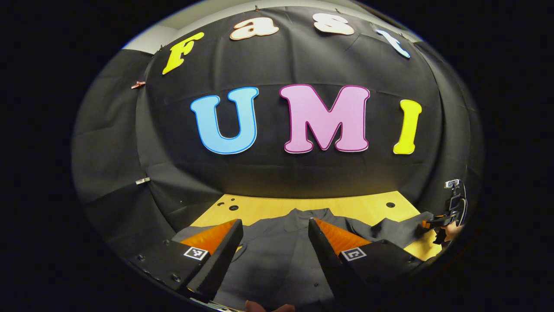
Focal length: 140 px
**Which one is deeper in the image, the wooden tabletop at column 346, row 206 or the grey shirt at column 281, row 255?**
The wooden tabletop

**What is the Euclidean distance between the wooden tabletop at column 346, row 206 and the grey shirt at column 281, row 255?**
About 458 millimetres

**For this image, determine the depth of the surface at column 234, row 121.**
About 548 millimetres

